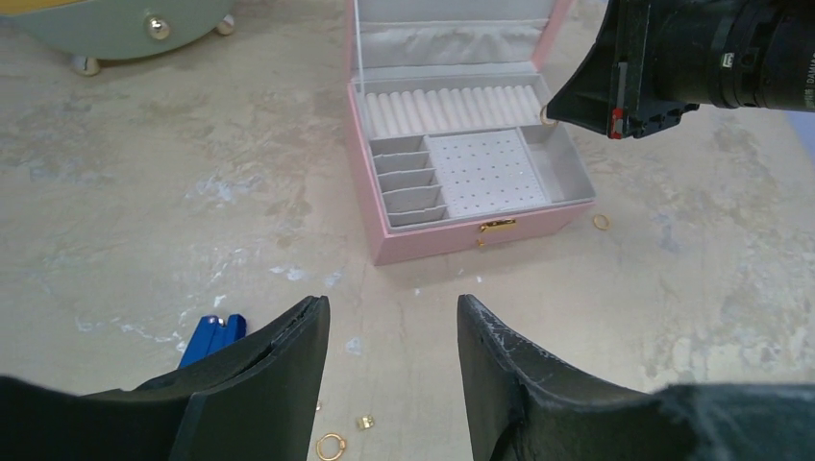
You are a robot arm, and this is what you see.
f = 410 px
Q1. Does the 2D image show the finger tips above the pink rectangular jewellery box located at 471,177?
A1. no

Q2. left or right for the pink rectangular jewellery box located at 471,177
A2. right

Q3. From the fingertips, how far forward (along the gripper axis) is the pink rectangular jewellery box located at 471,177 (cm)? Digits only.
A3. 23.6

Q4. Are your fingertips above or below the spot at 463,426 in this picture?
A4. above

